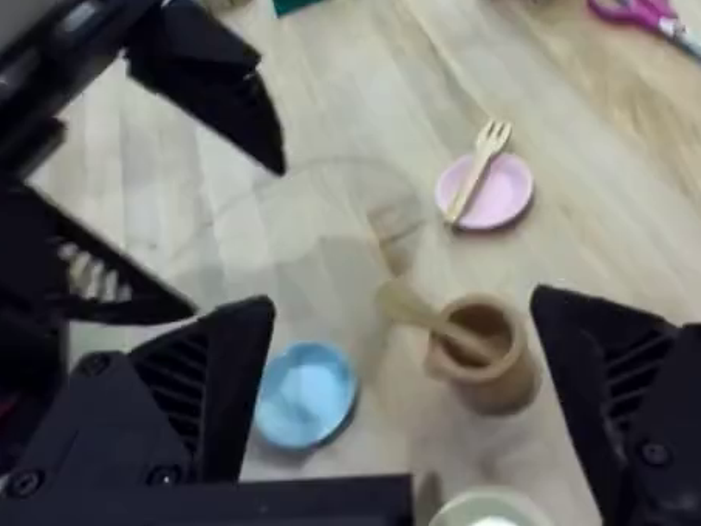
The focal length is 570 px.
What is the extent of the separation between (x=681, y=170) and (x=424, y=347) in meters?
0.239

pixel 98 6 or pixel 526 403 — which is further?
pixel 526 403

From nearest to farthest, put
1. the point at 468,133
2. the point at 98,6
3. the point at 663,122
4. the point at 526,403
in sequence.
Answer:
the point at 98,6 < the point at 526,403 < the point at 663,122 < the point at 468,133

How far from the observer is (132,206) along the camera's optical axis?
1.966 feet

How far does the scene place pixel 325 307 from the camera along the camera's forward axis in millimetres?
455

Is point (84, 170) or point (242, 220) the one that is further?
point (84, 170)

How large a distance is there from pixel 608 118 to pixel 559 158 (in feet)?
0.191

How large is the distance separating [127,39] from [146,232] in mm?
312

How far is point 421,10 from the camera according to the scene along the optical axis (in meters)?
0.629

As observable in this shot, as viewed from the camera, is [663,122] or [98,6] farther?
[663,122]

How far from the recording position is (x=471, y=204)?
453mm

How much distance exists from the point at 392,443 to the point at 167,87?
0.848 ft

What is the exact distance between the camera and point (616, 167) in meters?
0.433

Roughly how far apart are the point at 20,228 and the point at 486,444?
0.282m

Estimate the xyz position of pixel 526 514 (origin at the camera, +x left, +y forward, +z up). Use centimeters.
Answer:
(-10.2, 32.2, -14.5)

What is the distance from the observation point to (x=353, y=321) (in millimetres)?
440

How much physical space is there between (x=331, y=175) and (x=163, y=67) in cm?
24.6

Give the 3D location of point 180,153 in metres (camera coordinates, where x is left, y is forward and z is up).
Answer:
(0.181, 0.621, 0.117)

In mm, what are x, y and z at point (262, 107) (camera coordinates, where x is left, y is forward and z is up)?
(48, 315, 86)

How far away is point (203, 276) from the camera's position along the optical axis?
20.29 inches

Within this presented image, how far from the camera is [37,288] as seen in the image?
23.1cm

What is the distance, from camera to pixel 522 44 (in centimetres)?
54.7

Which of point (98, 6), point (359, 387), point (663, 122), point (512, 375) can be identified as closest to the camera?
point (98, 6)
